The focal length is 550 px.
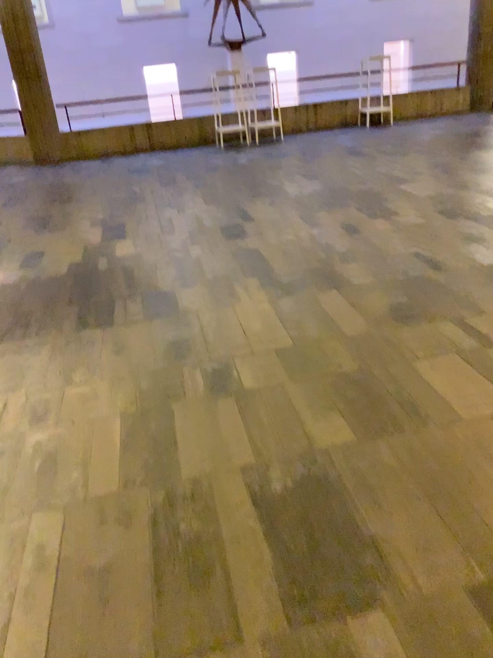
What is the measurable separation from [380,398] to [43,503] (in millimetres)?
1253

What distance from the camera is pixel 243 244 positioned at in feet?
13.5

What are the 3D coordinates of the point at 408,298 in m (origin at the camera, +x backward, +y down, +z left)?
(-2.98, -0.13, -0.89)

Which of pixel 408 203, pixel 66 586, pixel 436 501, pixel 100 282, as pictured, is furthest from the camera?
pixel 408 203

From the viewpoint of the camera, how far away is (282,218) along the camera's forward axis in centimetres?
461

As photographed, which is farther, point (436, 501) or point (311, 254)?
point (311, 254)

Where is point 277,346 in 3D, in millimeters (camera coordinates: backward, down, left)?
(-2580, 119, -151)

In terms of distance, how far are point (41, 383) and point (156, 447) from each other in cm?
77

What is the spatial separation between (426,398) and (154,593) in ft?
3.97

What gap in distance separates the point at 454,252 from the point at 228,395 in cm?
217

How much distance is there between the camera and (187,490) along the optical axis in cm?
175

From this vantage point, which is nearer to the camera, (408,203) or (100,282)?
(100,282)

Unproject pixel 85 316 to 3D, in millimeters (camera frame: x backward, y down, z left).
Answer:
(-3076, -32, 906)

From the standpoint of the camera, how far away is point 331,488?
1.69m

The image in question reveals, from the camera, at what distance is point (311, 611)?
132cm

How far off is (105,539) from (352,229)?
10.4ft

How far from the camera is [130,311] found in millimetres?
3100

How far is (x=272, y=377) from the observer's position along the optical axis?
7.64 feet

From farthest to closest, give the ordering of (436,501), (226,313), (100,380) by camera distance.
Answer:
(226,313) > (100,380) > (436,501)

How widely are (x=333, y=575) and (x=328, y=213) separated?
3.56 metres

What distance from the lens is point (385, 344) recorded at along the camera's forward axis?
2.51 m

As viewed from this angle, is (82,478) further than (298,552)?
Yes

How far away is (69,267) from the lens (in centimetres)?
386
